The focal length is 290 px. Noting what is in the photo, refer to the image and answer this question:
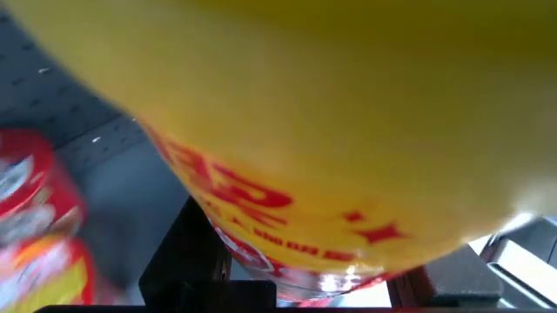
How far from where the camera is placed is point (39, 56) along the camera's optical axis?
24.8cm

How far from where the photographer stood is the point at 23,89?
255 mm

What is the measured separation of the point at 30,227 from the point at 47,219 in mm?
13

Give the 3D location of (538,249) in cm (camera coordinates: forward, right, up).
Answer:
(41.7, 38.5, -13.1)

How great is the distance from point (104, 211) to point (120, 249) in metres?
0.052

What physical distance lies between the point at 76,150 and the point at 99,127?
0.037m

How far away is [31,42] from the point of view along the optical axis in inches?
9.38

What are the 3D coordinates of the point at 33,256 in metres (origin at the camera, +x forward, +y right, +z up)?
(0.195, -0.168, -0.066)

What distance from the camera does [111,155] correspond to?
0.366 metres

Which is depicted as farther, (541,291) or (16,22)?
(541,291)

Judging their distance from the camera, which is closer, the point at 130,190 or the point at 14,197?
the point at 14,197

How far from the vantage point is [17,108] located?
0.857ft

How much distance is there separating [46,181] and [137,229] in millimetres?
107

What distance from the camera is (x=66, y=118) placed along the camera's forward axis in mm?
300

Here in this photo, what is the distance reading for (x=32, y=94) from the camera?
0.863 feet

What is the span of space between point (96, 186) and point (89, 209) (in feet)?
0.096

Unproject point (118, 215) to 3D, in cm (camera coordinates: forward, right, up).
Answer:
(32.6, -18.1, -6.3)

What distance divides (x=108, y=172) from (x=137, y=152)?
0.042 meters

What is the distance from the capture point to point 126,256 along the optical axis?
30.1 cm

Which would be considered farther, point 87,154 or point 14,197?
point 87,154

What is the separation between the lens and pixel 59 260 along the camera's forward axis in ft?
0.641
